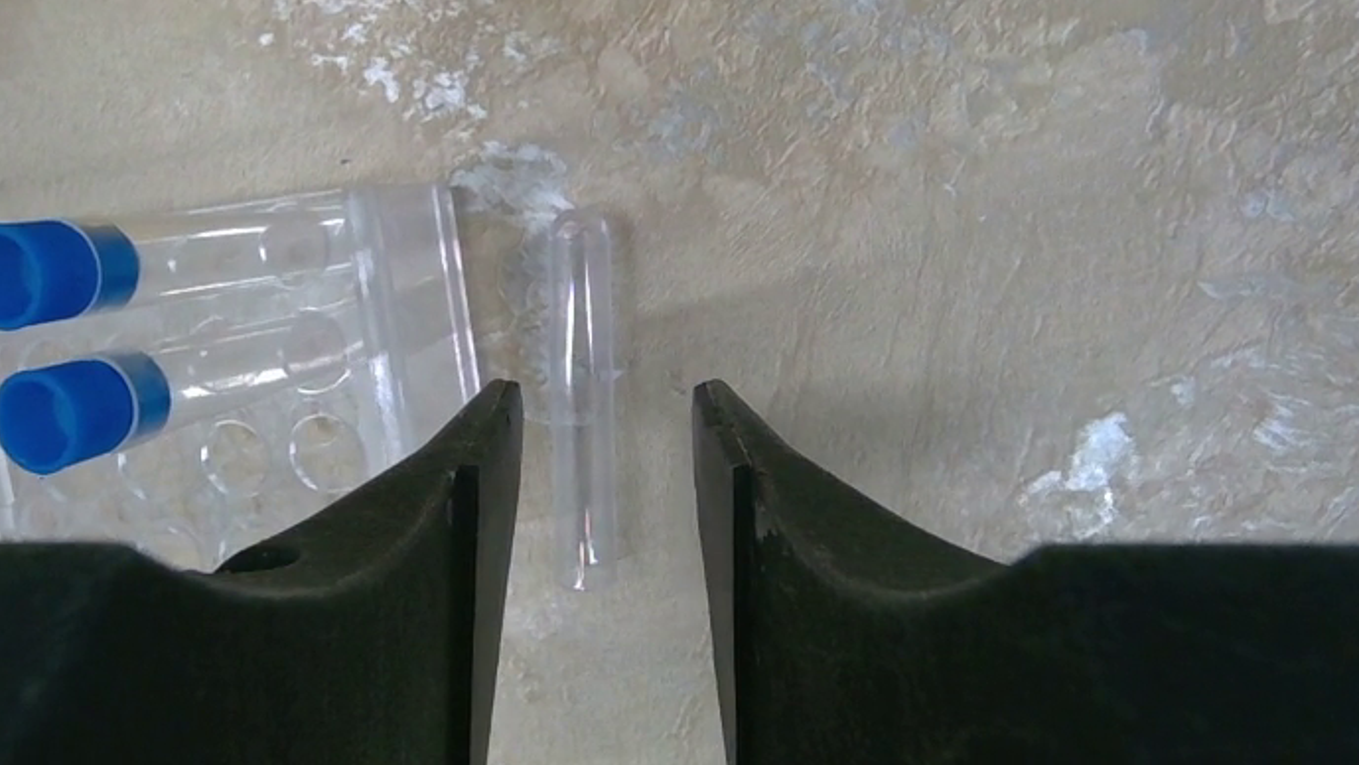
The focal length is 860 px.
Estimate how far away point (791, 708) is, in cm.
6.9
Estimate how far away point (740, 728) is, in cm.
9.6
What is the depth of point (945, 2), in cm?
15.3
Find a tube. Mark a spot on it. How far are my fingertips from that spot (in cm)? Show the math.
Where the fingertips would meet: at (606, 398), depth ≈ 15.0 cm
Tube: at (578, 245), depth ≈ 17.3 cm
Ahead = object depth - fingertip depth = 17.3 - 15.0 = 2.3 cm
Right of the fingertips ≈ -0.6 cm
Down from the fingertips ≈ -2.8 cm
Straight-line distance = √(ahead² + right² + down²) = √(2.3² + (-0.6)² + (-2.8)²) = 3.7 cm
